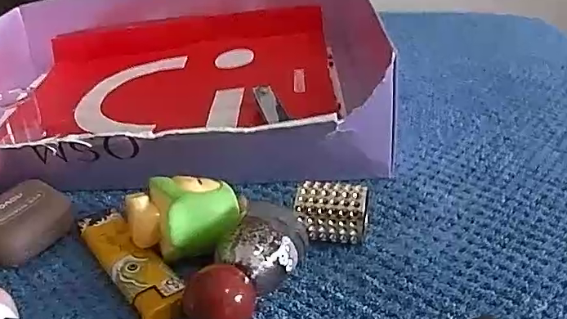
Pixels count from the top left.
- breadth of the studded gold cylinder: 3.1 cm
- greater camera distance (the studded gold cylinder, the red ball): the studded gold cylinder
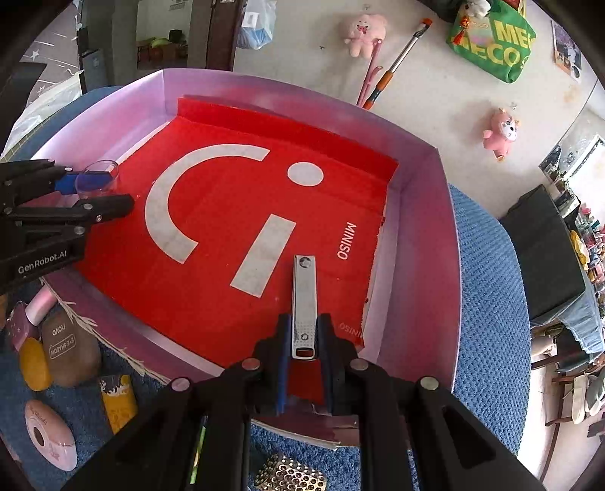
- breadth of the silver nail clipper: 1.4 cm
